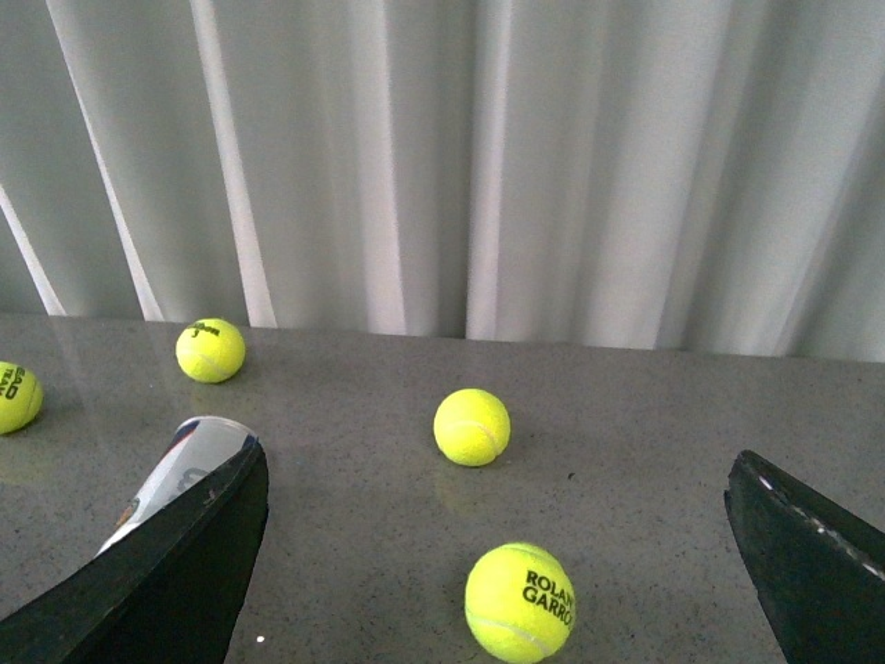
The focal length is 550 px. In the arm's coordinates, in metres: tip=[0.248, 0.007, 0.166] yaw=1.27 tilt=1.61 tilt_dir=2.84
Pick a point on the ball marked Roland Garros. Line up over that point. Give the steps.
Ball marked Roland Garros: pixel (522, 602)
Going straight down, the gripper lands: below the picture
Gap right in the picture ≈ 0.030 m
Gap up in the picture ≈ 0.121 m
Picture right, in the arm's axes = (cos(yaw), sin(yaw)) = (cos(1.27), sin(1.27)) = (0.296, 0.955)
Picture up, in the arm's axes = (-sin(yaw), cos(yaw)) = (-0.955, 0.296)
Move = gap right × picture right + gap up × picture up = 0.030 × (0.296, 0.955) + 0.121 × (-0.955, 0.296) = (-0.107, 0.064) m
New position = tip + move = (0.248, 0.007) + (-0.107, 0.064) = (0.141, 0.071) m
Length of the move = √((-0.107)² + 0.064²) = 0.125 m
Lined up already (within 0.02 m)? 0.125 ≥ 0.02, so no
